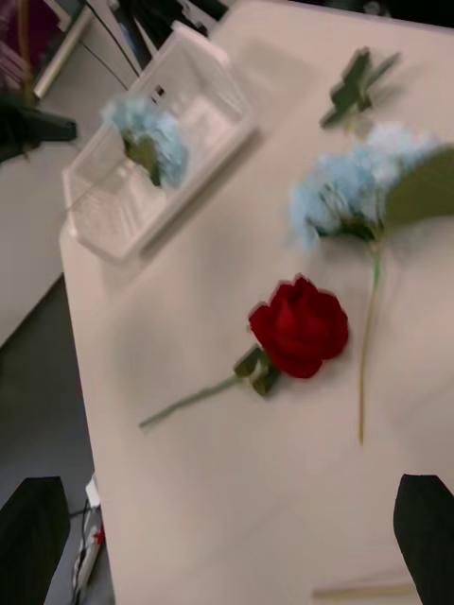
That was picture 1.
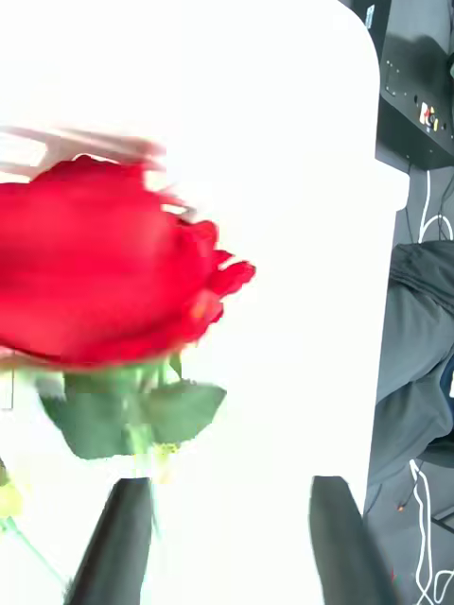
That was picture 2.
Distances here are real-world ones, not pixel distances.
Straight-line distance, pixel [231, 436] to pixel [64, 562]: 0.117 meters.
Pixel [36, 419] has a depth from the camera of 0.195 meters.
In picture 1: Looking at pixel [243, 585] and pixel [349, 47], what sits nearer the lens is pixel [243, 585].
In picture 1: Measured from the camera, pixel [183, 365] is 0.506 meters away.
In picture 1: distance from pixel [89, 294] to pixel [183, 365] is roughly 0.349 meters
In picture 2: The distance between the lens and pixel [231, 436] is 0.243 meters.
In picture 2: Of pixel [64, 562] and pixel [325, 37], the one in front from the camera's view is pixel [64, 562].
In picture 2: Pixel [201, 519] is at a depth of 0.246 meters.
